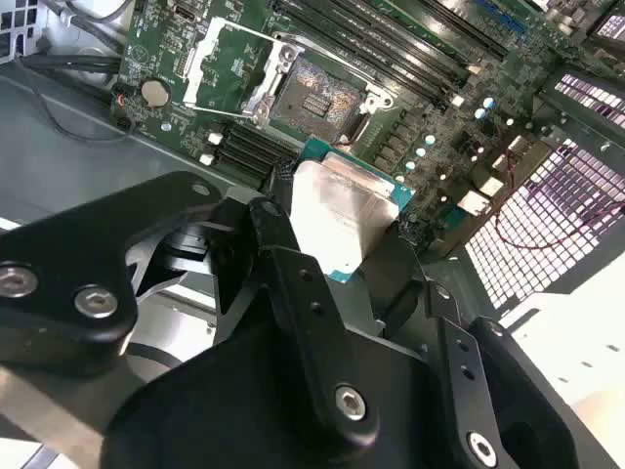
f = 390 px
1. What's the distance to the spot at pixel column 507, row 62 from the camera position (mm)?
Around 280 mm.
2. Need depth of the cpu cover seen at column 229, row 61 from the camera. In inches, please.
Around 11.2 in.
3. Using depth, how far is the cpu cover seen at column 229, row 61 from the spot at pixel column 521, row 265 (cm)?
Around 25.5 cm.
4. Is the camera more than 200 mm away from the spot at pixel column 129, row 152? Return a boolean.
True
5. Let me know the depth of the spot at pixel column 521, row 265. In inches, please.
Around 10.5 in.
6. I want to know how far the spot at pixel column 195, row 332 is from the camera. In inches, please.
Around 16.0 in.
